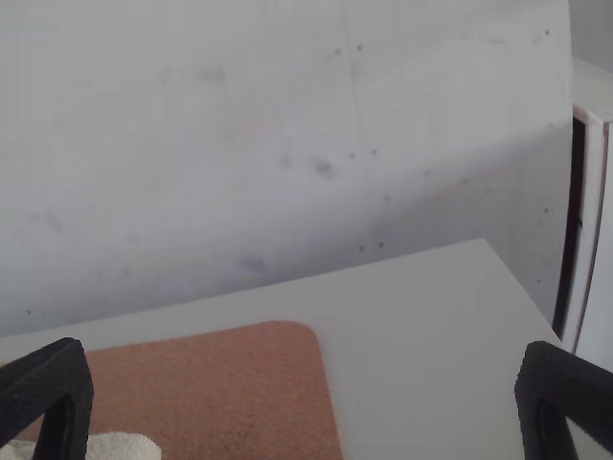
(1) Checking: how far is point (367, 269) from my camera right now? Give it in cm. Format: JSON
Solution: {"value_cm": 52.0}
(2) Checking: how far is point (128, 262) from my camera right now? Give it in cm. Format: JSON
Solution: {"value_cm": 80.6}
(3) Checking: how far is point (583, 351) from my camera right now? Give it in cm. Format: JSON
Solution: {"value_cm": 100.9}
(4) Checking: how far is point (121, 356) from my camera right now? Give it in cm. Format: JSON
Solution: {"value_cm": 43.9}
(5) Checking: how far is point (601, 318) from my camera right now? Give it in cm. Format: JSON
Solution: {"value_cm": 96.8}
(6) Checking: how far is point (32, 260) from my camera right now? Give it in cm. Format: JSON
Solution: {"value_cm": 76.3}
